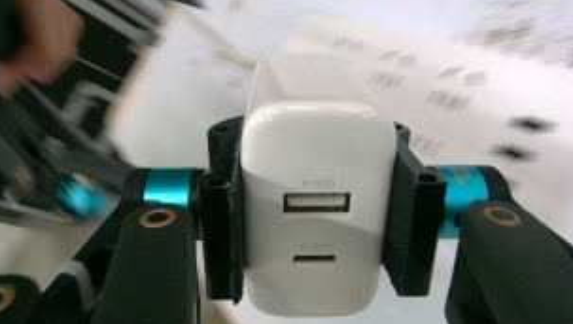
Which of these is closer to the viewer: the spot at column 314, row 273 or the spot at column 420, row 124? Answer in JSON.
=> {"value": "spot at column 314, row 273"}
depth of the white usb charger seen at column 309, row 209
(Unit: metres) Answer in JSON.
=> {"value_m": 0.091}
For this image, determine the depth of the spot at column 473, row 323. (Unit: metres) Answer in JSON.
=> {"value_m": 0.073}
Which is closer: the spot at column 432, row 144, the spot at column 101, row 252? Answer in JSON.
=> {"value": "spot at column 101, row 252"}
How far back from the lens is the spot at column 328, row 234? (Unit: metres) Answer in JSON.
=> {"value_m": 0.093}
